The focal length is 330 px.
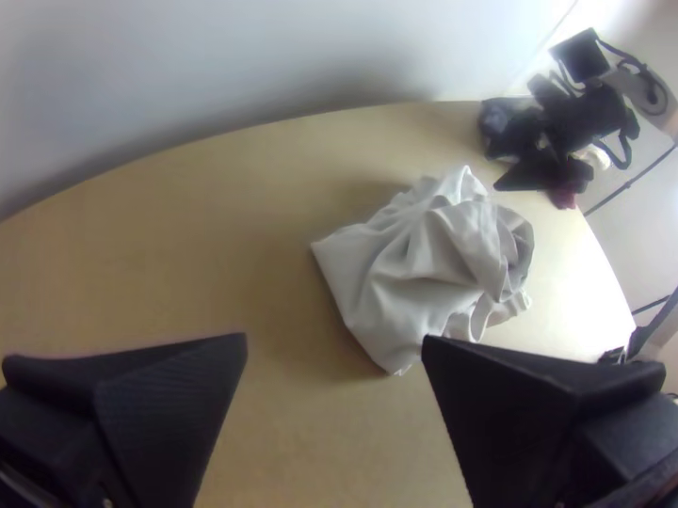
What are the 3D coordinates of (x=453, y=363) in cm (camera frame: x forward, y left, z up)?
(8.8, -3.4, -3.2)

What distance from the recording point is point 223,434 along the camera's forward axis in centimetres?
27.8

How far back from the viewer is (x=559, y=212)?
0.615 meters

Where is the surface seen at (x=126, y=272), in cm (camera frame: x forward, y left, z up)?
(31.4, 24.2, -2.0)

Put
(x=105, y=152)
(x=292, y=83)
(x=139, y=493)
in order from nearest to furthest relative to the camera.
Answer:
(x=139, y=493), (x=105, y=152), (x=292, y=83)

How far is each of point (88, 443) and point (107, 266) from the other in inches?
14.02

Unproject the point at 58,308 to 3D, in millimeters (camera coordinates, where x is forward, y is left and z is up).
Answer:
(268, 324, -61)

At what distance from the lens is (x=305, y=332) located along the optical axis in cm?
35.0

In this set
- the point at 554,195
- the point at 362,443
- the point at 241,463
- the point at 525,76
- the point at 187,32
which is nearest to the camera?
the point at 241,463

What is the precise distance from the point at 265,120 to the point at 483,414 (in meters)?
0.654

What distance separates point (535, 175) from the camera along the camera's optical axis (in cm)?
30.8

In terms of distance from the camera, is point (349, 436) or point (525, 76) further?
point (525, 76)

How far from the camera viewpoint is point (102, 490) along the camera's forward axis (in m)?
0.034

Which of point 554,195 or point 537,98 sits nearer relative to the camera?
point 537,98

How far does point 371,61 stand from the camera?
0.600 metres

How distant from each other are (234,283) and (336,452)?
0.218 m

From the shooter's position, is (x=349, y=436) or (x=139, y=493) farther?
(x=349, y=436)

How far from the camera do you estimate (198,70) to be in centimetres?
42.2

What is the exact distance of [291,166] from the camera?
1.440ft

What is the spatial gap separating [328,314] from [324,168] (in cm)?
21.1

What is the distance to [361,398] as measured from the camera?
33.6 centimetres

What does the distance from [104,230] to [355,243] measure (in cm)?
31.4

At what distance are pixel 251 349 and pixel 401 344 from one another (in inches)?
6.24
